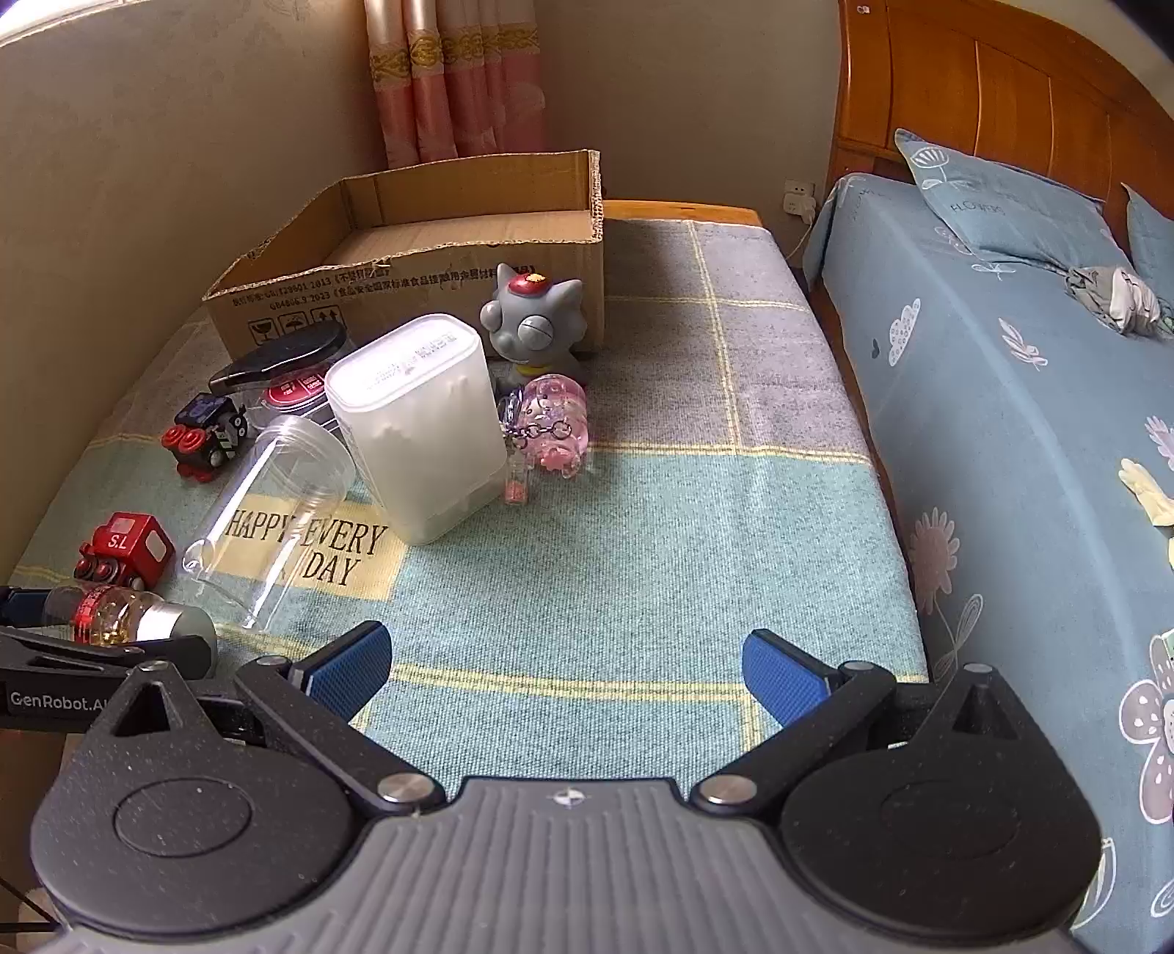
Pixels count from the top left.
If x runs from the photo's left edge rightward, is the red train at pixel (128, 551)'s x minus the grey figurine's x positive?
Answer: No.
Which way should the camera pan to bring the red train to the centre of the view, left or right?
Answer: Left.
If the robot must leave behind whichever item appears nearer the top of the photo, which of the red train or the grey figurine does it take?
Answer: The red train.
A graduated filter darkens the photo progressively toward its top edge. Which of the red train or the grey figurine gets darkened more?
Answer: The grey figurine.
